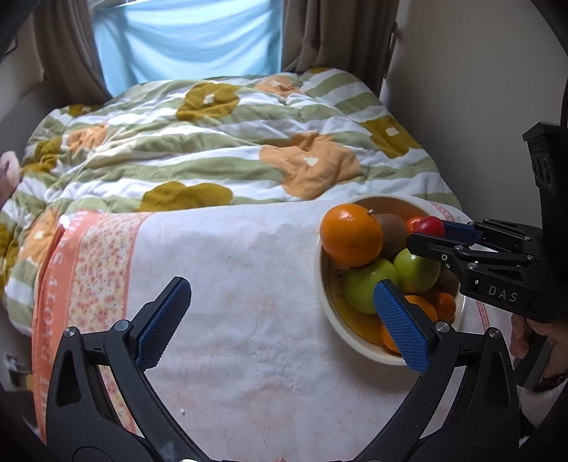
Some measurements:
<question>Looking at the orange near column 350, row 233, how wide is it?</question>
<answer>about 50 millimeters</answer>
<question>Depth comparison between the striped flowered quilt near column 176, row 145 and the red cherry tomato near column 430, row 225: which is farther?</question>
<answer>the striped flowered quilt</answer>
<question>Tell me how far into the scene the orange near column 350, row 233 sits, measured from the camera.</question>
<answer>about 172 millimeters</answer>
